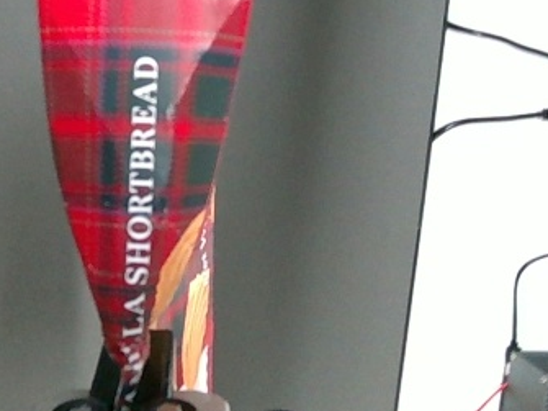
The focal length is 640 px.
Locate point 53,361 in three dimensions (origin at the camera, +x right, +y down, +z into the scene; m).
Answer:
(-0.197, 0.139, 0.554)

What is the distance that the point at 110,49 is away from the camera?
103 millimetres

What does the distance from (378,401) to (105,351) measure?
0.542m

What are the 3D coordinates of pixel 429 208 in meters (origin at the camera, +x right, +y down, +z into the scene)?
(0.142, 0.002, 0.620)

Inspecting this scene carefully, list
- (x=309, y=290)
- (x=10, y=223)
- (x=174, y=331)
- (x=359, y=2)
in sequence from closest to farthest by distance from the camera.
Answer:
1. (x=174, y=331)
2. (x=10, y=223)
3. (x=359, y=2)
4. (x=309, y=290)

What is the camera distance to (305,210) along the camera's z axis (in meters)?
0.587

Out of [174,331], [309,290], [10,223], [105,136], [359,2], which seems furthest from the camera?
[309,290]

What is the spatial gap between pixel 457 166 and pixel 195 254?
1.592 ft

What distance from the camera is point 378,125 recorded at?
0.590 meters

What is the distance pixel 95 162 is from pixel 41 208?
0.451 meters

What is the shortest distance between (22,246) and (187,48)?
47.2cm

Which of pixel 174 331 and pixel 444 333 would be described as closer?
pixel 174 331

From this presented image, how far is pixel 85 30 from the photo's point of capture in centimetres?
10.2

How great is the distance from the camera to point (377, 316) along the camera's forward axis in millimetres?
626

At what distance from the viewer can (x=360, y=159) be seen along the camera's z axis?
592mm

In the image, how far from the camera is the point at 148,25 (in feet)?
0.338

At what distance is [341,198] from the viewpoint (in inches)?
23.40

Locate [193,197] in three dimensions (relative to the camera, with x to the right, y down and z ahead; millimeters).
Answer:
(-15, -2, 115)

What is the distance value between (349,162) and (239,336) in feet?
0.614

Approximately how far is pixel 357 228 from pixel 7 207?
1.031 feet

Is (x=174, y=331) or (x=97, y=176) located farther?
(x=174, y=331)

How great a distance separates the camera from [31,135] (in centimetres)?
51.2

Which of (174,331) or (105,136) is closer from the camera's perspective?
(105,136)
